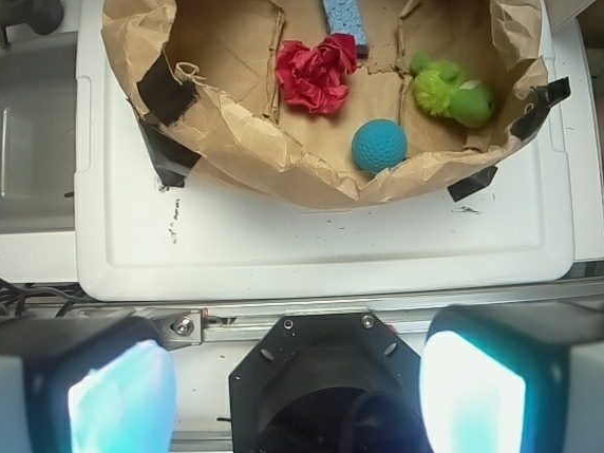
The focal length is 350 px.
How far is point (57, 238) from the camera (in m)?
0.28
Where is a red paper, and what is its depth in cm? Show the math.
Pixel: (308, 73)
Edges: (316, 48), (316, 112)
Apparent span = 112 - 48 = 64 px
Actual span ≈ 4.7 cm
Distance = focal length · actual span / apparent span = 350 · 4.7 / 64 = 25.7 cm
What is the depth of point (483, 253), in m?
0.27
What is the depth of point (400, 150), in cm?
24.9
